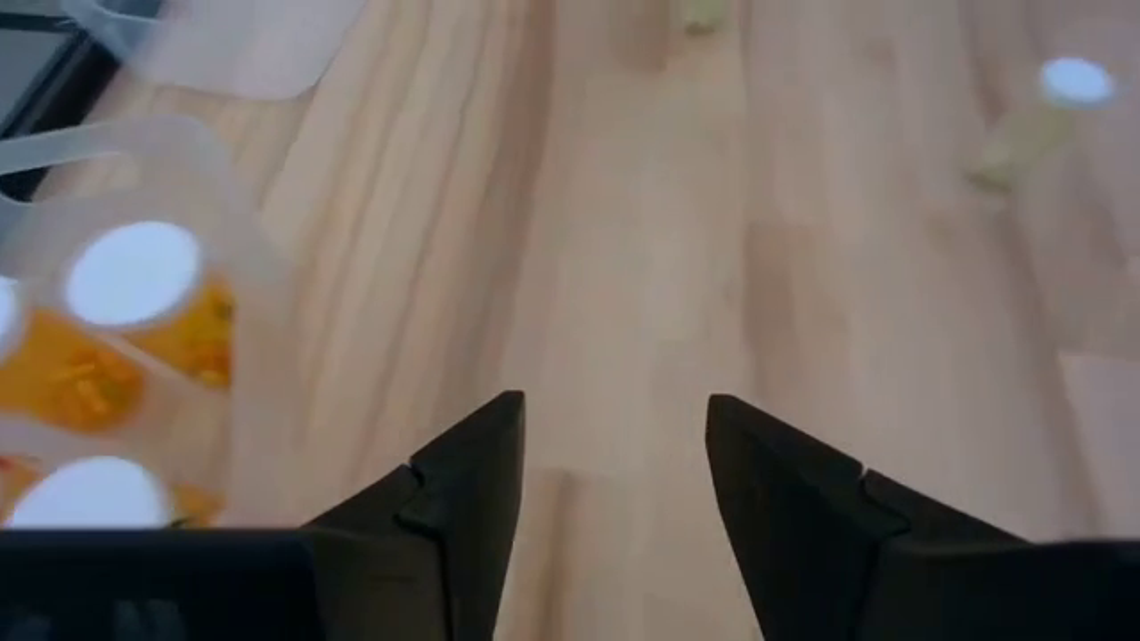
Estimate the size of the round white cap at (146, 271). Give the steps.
Real size ≈ 4.8 cm
Opposite edges: (64, 288), (202, 261)
Size in pixels = √((202 − 64)² + (288 − 261)²) = 141 px
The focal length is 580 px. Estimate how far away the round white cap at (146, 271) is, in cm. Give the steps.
Distance from the camera = focal length × real size ÷ size in pixels = 580 × 4.8 ÷ 141 = 19.7 cm
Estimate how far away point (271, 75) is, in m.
0.351
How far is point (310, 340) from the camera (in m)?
0.273
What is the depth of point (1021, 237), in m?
0.292
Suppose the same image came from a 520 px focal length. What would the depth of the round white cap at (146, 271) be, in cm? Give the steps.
Distance from the camera = focal length × real size ÷ size in pixels = 520 × 4.8 ÷ 141 = 17.7 cm
